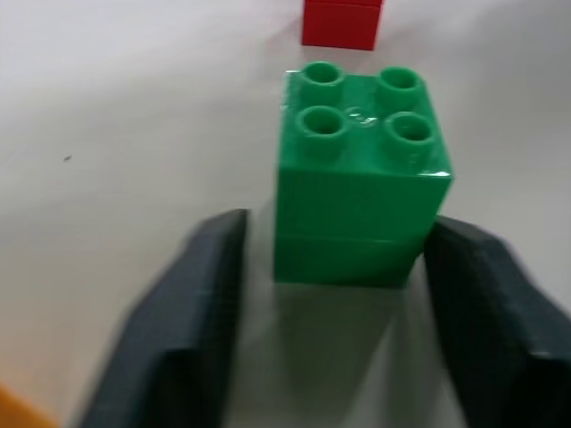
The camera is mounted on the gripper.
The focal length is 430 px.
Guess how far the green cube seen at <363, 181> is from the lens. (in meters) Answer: Its depth is about 0.078 m.
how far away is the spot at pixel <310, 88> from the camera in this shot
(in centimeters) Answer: The spot at pixel <310, 88> sits about 8.7 cm away.
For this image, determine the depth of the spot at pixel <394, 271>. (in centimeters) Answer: I'd estimate 9.8 cm.
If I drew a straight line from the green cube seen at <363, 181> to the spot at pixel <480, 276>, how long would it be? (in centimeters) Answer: Roughly 2.6 cm in a straight line.
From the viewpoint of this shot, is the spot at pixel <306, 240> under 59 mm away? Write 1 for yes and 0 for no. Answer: 0
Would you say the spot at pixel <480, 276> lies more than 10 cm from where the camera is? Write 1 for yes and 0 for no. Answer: 0
